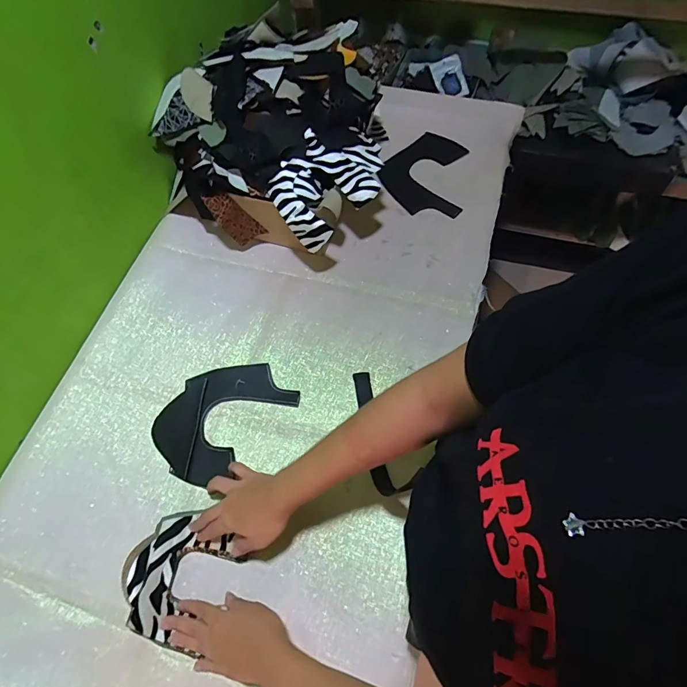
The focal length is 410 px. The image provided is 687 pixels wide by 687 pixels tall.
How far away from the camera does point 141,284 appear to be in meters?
0.708

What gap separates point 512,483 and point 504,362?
0.394 ft

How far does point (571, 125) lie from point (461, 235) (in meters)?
0.484

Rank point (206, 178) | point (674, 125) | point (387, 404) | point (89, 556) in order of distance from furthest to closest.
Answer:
point (674, 125) > point (206, 178) > point (89, 556) > point (387, 404)

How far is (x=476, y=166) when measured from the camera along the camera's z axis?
0.776m

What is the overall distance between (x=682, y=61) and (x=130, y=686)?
1550 mm

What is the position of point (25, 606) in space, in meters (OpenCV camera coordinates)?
(-0.397, 0.328, 0.515)

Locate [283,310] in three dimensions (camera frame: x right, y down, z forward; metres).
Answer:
(-0.099, -0.055, 0.684)

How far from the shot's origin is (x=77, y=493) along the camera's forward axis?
1.882 feet

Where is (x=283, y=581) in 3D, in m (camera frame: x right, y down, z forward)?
(-0.075, 0.298, 0.516)

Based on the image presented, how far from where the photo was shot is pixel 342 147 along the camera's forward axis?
63.3 centimetres

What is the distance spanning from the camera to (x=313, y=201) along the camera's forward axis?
0.634 metres

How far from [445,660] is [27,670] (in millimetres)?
523

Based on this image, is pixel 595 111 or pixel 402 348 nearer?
pixel 402 348

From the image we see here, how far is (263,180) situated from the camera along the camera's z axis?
0.622 metres

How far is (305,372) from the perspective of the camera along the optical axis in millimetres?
633

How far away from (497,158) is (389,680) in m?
0.838

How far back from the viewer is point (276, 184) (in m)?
0.624

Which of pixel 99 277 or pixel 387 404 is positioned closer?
pixel 387 404

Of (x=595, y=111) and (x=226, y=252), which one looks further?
(x=595, y=111)

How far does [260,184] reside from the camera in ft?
2.048

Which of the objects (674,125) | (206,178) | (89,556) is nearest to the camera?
(89,556)

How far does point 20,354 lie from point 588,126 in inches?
46.15
